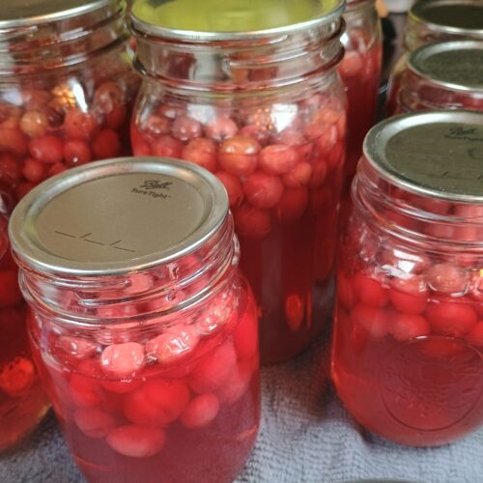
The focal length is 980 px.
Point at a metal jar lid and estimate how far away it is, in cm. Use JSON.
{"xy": [117, 217], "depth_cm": 32.6}
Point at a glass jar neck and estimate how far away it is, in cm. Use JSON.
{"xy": [136, 286], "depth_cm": 30.3}
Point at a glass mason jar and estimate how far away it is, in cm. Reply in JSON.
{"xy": [140, 321], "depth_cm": 31.0}
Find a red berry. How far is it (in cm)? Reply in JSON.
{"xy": [136, 440], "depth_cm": 33.1}
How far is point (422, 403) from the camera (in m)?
0.362
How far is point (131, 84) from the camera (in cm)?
40.4
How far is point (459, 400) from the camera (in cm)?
36.0
